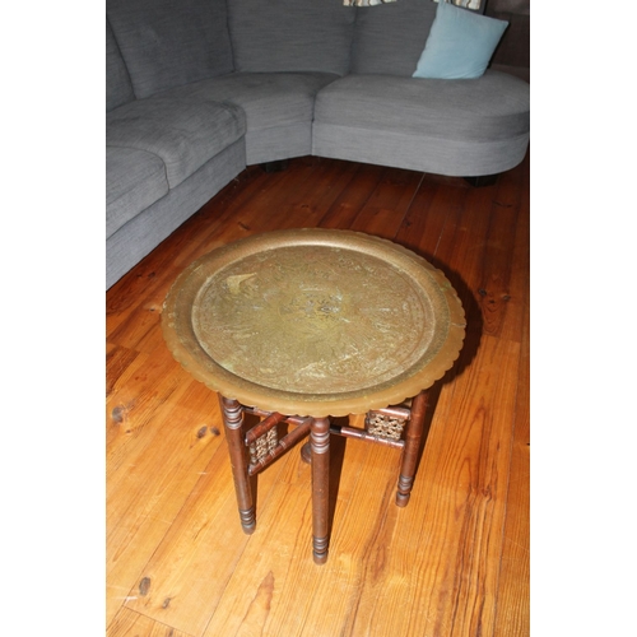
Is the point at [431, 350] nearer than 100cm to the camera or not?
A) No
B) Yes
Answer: A
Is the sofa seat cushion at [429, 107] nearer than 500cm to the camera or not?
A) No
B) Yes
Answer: B
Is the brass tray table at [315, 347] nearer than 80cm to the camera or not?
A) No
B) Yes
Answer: A
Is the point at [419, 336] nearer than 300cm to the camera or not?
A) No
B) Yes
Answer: B
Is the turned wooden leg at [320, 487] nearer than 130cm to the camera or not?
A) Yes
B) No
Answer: B
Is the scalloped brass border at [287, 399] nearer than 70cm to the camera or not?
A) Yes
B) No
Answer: B
